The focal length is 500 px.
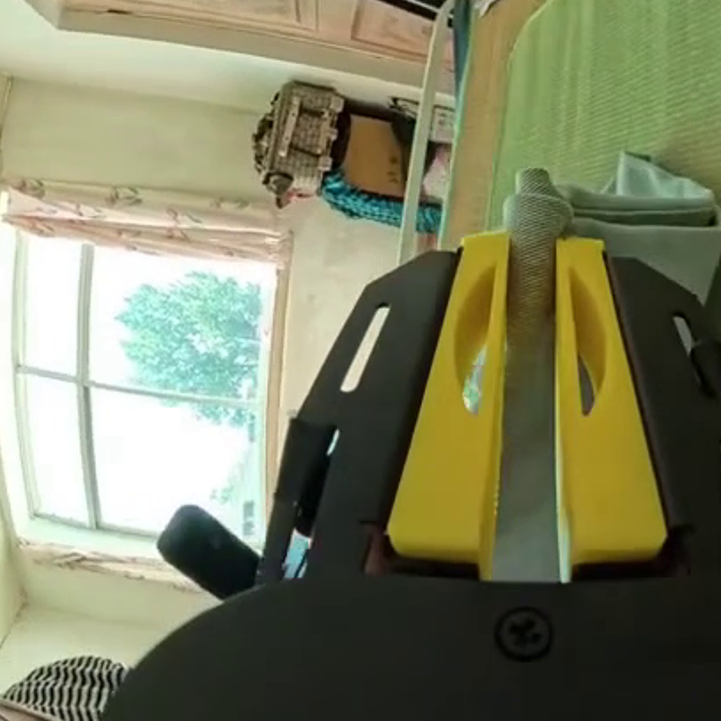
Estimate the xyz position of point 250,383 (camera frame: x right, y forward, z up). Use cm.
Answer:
(-79.4, 368.7, -17.5)

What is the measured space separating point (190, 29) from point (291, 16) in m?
0.57

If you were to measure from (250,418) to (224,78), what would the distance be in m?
2.29

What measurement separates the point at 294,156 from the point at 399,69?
66.9cm

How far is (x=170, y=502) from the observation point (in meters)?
3.94

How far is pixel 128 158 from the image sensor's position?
10.076ft

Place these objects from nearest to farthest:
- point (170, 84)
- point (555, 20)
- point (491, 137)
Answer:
1. point (555, 20)
2. point (491, 137)
3. point (170, 84)

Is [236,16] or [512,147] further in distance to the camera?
[236,16]

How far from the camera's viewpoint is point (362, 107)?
8.133 feet

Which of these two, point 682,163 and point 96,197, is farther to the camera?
point 96,197

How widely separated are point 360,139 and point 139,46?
123.5 centimetres

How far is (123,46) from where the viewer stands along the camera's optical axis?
209.3 cm

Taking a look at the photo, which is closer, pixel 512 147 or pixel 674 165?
pixel 674 165

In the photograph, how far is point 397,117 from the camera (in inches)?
95.68

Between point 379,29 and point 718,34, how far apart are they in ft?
5.71

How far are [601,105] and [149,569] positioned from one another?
446.0cm

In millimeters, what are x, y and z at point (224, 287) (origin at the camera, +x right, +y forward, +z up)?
(-955, 3477, 465)

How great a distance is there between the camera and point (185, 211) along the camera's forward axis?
10.198 ft

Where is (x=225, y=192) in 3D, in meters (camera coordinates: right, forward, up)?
(-0.913, 3.146, 1.029)

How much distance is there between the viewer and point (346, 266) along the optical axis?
333.2 centimetres

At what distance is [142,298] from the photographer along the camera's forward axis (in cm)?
351.2

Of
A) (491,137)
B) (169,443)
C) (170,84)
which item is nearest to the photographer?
(491,137)

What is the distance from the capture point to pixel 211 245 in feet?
10.45
